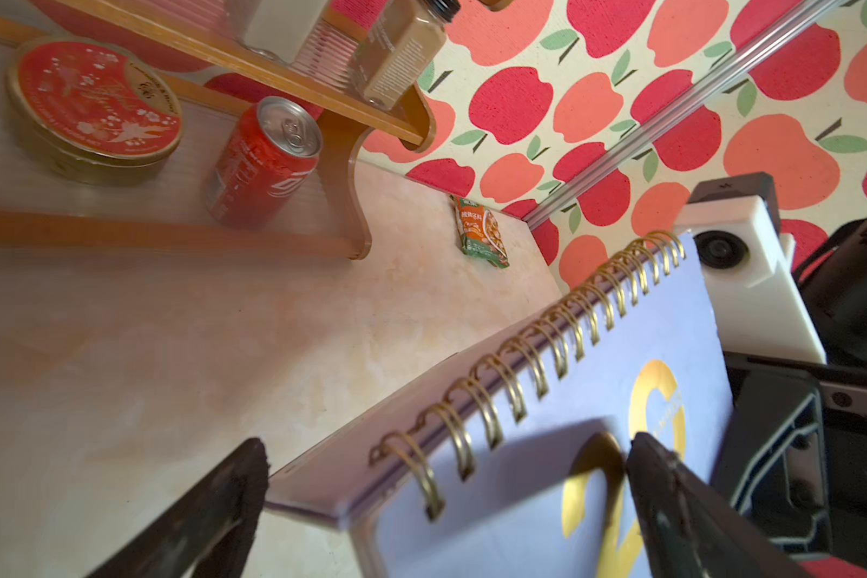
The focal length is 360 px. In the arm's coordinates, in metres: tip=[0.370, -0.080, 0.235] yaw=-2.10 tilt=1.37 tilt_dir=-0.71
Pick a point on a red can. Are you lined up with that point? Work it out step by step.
Red can: at (269, 159)
Where the gripper would land, going straight down: (442, 451)
Gap right in the image ~ -0.071 m
Gap up in the image ~ 0.208 m
Image right, in the arm's axes = (cos(yaw), sin(yaw)) = (cos(-2.10), sin(-2.10)) = (-0.505, -0.863)
Image up, in the arm's axes = (-sin(yaw), cos(yaw)) = (0.863, -0.505)
Move = gap right * image right + gap up * image up = -0.071 * (-0.505, -0.863) + 0.208 * (0.863, -0.505) = (0.215, -0.044) m
Goal = tip + move = (0.370, -0.080) + (0.215, -0.044) = (0.585, -0.124) m
Length of the move = sqrt(0.215**2 + (-0.044)**2) = 0.219 m
Lined up (within 0.02 m)? 0.219 >= 0.02, so no
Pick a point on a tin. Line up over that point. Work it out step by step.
Tin: at (96, 112)
Where the gripper would land, going straight down: (442, 451)
Gap right in the image ~ -0.180 m
Gap up in the image ~ 0.218 m
Image right, in the arm's axes = (cos(yaw), sin(yaw)) = (cos(-2.10), sin(-2.10)) = (-0.505, -0.863)
Image up, in the arm's axes = (-sin(yaw), cos(yaw)) = (0.863, -0.505)
Move = gap right * image right + gap up * image up = -0.180 * (-0.505, -0.863) + 0.218 * (0.863, -0.505) = (0.279, 0.045) m
Goal = tip + move = (0.370, -0.080) + (0.279, 0.045) = (0.649, -0.035) m
Length of the move = sqrt(0.279**2 + 0.045**2) = 0.283 m
Lined up before the move (within 0.02 m)? 0.283 >= 0.02, so no
